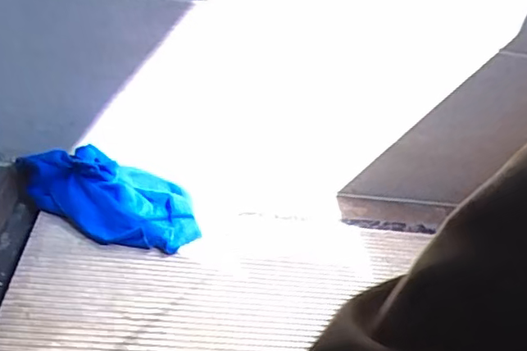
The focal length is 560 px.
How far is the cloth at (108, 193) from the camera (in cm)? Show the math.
Edges: (17, 159), (194, 240)
Real span ≈ 26.7 cm
Span in pixels = √((194 − 17)² + (240 − 159)²) = 195 px
Distance from the camera = focal length × real span ÷ span in pixels = 560 × 26.7 ÷ 195 = 76.7 cm
